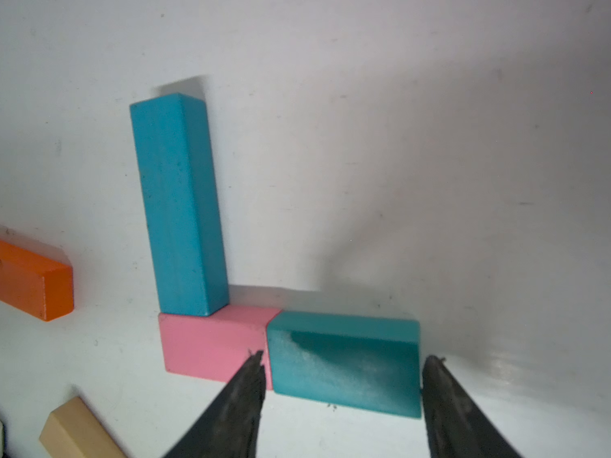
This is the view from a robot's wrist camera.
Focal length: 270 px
Of the magenta block at (206, 344) and the orange block at (31, 282), the shallower in depth is the magenta block.
The longest measurement of the short teal block at (341, 360) is around 5.9 cm.
The scene depth at the short teal block at (341, 360) is 10.4 cm.
